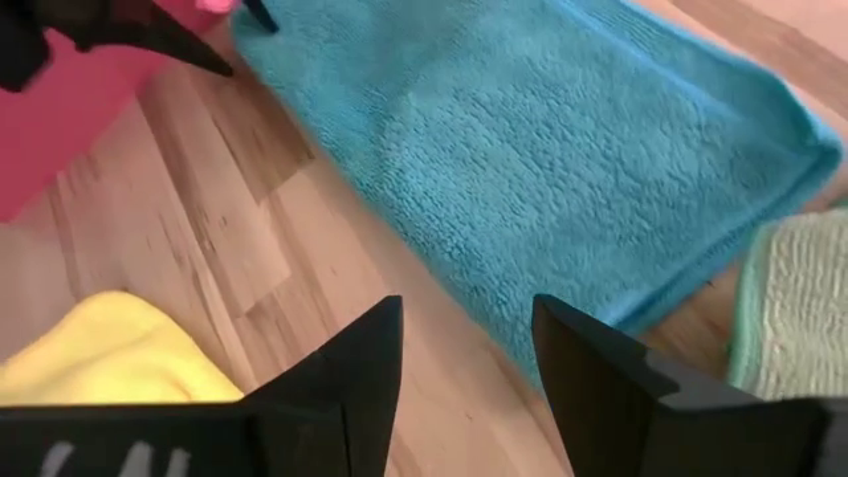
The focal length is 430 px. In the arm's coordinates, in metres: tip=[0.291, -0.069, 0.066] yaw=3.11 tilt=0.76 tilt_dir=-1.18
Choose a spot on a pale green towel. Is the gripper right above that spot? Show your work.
Pale green towel: pixel (790, 330)
Going straight down, the gripper lands at: (521, 339)
Gap right in the image ≈ 0.078 m
Gap up in the image ≈ -0.004 m
Image right, in the arm's axes = (cos(yaw), sin(yaw)) = (cos(3.11), sin(3.11)) = (-1.000, 0.032)
Image up, in the arm's axes = (-sin(yaw), cos(yaw)) = (-0.032, -1.000)
Move = gap right × image right + gap up × image up = 0.078 × (-1.000, 0.032) + (-0.004) × (-0.032, -1.000) = (-0.078, 0.006) m
Target = tip + move = (0.291, -0.069) + (-0.078, 0.006) = (0.213, -0.063) m
Distance to move = √((-0.078)² + 0.006²) = 0.078 m
Lined up (within 0.02 m)? 0.078 ≥ 0.02, so no
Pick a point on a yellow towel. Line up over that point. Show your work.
Yellow towel: pixel (115, 357)
Going straight down, the gripper lands at: (521, 339)
Gap right in the image ≈ -0.198 m
Gap up in the image ≈ -0.006 m
Image right, in the arm's axes = (cos(yaw), sin(yaw)) = (cos(3.11), sin(3.11)) = (-1.000, 0.032)
Image up, in the arm's axes = (-sin(yaw), cos(yaw)) = (-0.032, -1.000)
Move = gap right × image right + gap up × image up = -0.198 × (-1.000, 0.032) + (-0.006) × (-0.032, -1.000) = (0.198, 0.000) m
Target = tip + move = (0.291, -0.069) + (0.198, 0.000) = (0.489, -0.069) m
Distance to move = √(0.198² + 0.000²) = 0.198 m
Lined up before moving (within 0.02 m)? 0.198 ≥ 0.02, so no
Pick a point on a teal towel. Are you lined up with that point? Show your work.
Teal towel: pixel (573, 150)
Going straight down, the gripper lands at: (521, 339)
Gap right in the image ≈ 0.027 m
Gap up in the image ≈ 0.081 m
Image right, in the arm's axes = (cos(yaw), sin(yaw)) = (cos(3.11), sin(3.11)) = (-1.000, 0.032)
Image up, in the arm's axes = (-sin(yaw), cos(yaw)) = (-0.032, -1.000)
Move = gap right × image right + gap up × image up = 0.027 × (-1.000, 0.032) + 0.081 × (-0.032, -1.000) = (-0.030, -0.080) m
Target = tip + move = (0.291, -0.069) + (-0.030, -0.080) = (0.261, -0.149) m
Distance to move = √((-0.030)² + (-0.080)²) = 0.085 m
Lined up (within 0.02 m)? 0.085 ≥ 0.02, so no
